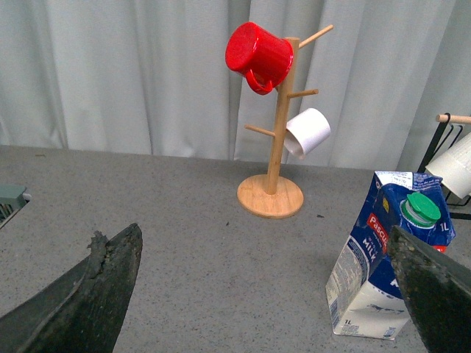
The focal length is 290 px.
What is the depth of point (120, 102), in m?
0.640
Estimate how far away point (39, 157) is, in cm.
66.9
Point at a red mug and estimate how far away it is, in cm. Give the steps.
Location: (260, 55)
Edges: (228, 43), (286, 74)
Apparent span = √((286 − 228)² + (74 − 43)²) = 66 px
Physical span ≈ 9.2 cm
Depth = focal length × physical span ÷ apparent span = 290 × 9.2 ÷ 66 = 40.4 cm
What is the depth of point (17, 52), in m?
0.594
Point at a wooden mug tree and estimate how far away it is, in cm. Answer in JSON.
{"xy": [267, 195], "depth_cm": 57.6}
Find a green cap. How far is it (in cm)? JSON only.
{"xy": [419, 209], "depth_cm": 25.8}
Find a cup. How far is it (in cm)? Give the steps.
Location: (307, 129)
Edges: (286, 148), (323, 116)
Apparent span = √((323 − 286)² + (148 − 116)²) = 49 px
Physical span ≈ 8.8 cm
Depth = focal length × physical span ÷ apparent span = 290 × 8.8 ÷ 49 = 52.1 cm
